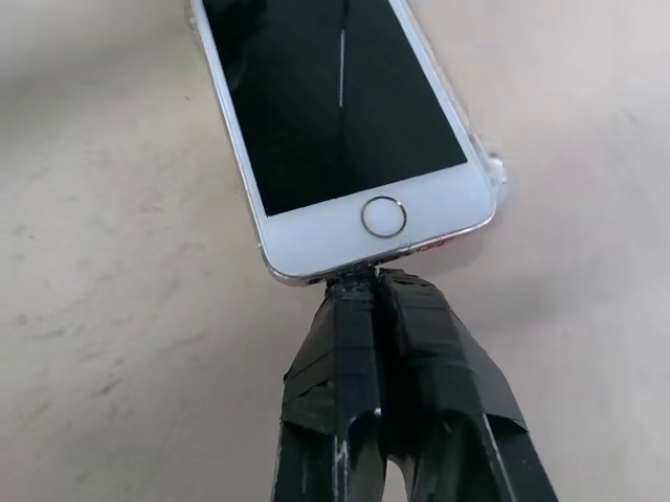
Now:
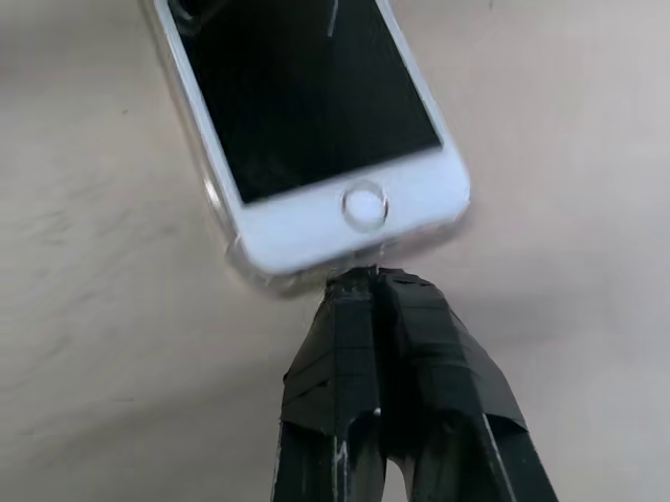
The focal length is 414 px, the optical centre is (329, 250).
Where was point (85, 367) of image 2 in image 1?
[188, 303]
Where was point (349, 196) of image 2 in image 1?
moved
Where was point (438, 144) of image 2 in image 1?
moved
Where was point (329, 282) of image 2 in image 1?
on the gripper
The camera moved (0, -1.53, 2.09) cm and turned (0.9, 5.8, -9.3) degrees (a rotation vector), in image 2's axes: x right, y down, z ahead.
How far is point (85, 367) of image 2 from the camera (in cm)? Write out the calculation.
Same point in image 1: (188, 303)
Lens distortion: small
With the camera's turn undone = (188, 303) rotated by (-0.9, -5.8, 9.3) degrees = (132, 284)
Parallax in y = 284 - 367 = -83 px
Pixels from centre = 284 - 250 = 34 px
Depth = (focal length * move down - pixels from centre * move ahead) / parallax = (414 * (-1.53) - 34 * 2.09) / (-83) = (-633.42 - 71.06) / (-83) = -704.48 / (-83) = 8.5 cm
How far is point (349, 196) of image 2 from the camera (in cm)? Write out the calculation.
Same point in image 1: it moved, so can't triangulate
Depth by eye ≈ 9.6 cm
